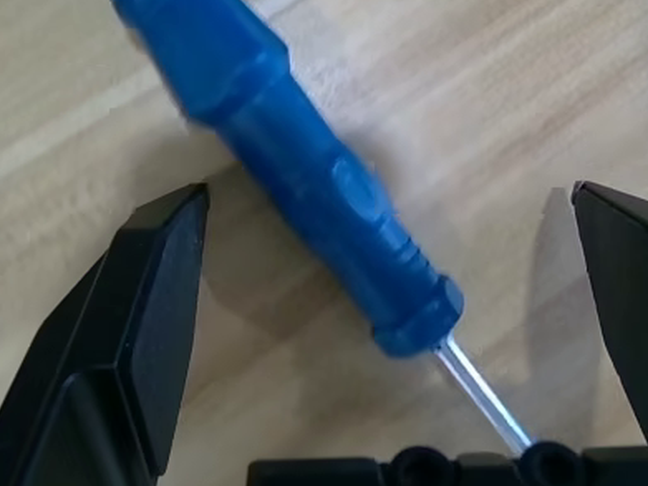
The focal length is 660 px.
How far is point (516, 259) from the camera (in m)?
0.14
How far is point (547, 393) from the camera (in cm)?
13.5
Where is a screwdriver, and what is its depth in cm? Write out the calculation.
Pixel: (277, 146)
Edge pixels: (288, 222), (367, 166)
Apparent size = √((367 − 288)² + (222 − 166)²) = 97 px
True size ≈ 1.8 cm
Depth = focal length × true size ÷ apparent size = 660 × 1.8 ÷ 97 = 12.2 cm
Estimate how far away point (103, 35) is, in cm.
13.2
